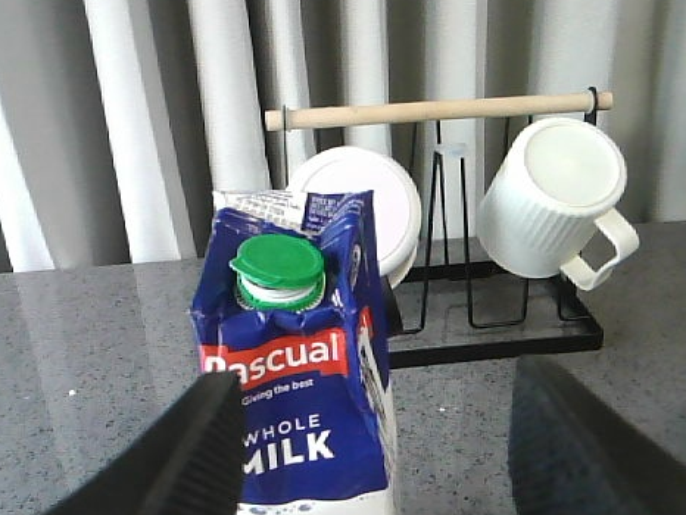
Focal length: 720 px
Prompt: I'd like to know the distance between the spot at pixel x=411, y=211 and the spot at pixel x=145, y=436. I need it in cm.
Response: 34.4 cm or so.

Prompt: Estimate the real-world distance between the spot at pixel x=521, y=506 and the spot at pixel x=90, y=359. I need it in cm.
Response: 49.2 cm

Prompt: How distant is the spot at pixel x=389, y=398 from the spot at pixel x=321, y=403 in cm?
Response: Close to 5.1 cm.

Prompt: What's the depth to the spot at pixel x=520, y=340 in cm?
Response: Roughly 51.3 cm from the viewpoint.

Prompt: Find which of the spot at pixel x=389, y=398 and the spot at pixel x=521, y=506 lies farther from the camera.
Response: It would be the spot at pixel x=389, y=398.

Prompt: How far off is the spot at pixel x=90, y=359 from whoever took this picture in cm?
Response: The camera is 55.4 cm from the spot at pixel x=90, y=359.

Prompt: Next: the spot at pixel x=145, y=436 or the spot at pixel x=321, y=403, which is closer to the camera?
Response: The spot at pixel x=145, y=436.

